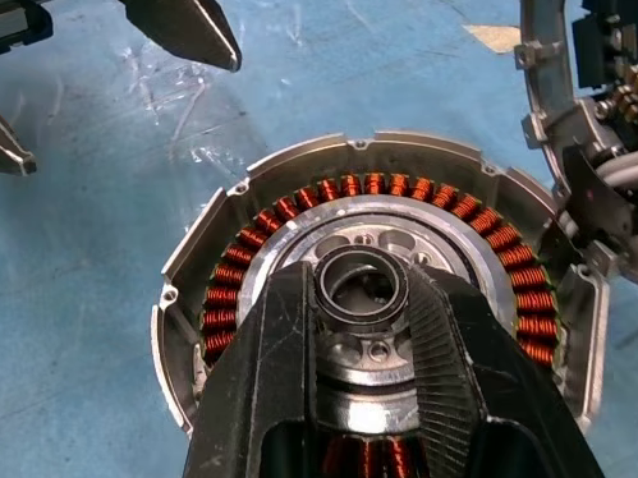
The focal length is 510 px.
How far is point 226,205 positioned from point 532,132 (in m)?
0.072

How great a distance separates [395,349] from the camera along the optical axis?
0.096 metres

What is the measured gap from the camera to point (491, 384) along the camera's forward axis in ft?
0.217

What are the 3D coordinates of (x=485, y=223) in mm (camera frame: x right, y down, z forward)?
(38, -4, 118)

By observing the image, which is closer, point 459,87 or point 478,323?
point 478,323

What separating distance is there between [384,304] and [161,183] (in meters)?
0.109

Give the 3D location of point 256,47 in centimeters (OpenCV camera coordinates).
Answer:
(-2.9, -8.8, 23.0)

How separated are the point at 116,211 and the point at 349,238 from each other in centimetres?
9.9

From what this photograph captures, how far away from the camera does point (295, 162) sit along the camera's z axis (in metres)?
0.129

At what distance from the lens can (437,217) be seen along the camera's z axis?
119 millimetres

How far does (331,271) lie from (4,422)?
0.101 metres

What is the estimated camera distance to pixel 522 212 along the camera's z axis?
119mm

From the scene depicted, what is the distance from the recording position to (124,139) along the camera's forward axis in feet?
0.662

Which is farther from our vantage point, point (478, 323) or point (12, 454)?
point (12, 454)

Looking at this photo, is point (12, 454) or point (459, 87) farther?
point (459, 87)

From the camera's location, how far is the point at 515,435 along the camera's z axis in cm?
6.2

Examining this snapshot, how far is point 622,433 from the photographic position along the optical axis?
115 mm

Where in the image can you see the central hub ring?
(361, 270)
